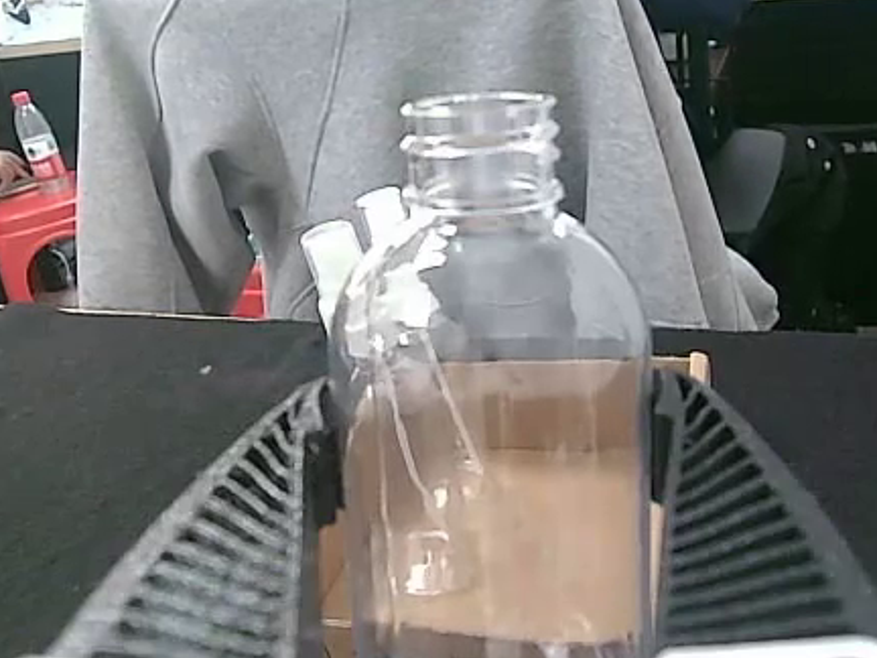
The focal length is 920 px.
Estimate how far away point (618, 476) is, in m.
0.13
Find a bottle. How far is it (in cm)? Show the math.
Pixel: (35, 135)
Opposite edges: (20, 92), (55, 185)
Size in the image = √((55 - 20)² + (185 - 92)²) = 99 px
Actual size ≈ 13.8 cm
Depth = focal length · actual size / size in the image = 920 · 13.8 / 99 = 128.2 cm
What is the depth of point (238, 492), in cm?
10.8
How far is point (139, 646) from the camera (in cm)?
8.5
